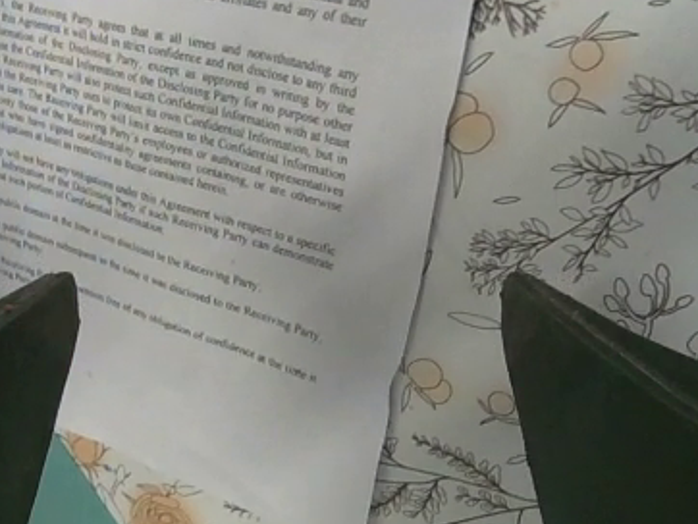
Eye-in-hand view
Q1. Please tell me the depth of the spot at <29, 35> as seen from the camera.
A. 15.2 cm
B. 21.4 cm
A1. B. 21.4 cm

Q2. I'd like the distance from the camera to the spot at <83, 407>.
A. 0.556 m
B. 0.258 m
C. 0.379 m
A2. B. 0.258 m

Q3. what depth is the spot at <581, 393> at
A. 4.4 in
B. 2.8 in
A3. A. 4.4 in

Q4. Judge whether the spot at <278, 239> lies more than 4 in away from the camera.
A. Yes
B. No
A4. A. Yes

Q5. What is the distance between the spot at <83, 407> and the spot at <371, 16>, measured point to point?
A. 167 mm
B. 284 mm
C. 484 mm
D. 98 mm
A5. A. 167 mm

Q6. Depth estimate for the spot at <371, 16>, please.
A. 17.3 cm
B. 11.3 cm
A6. A. 17.3 cm

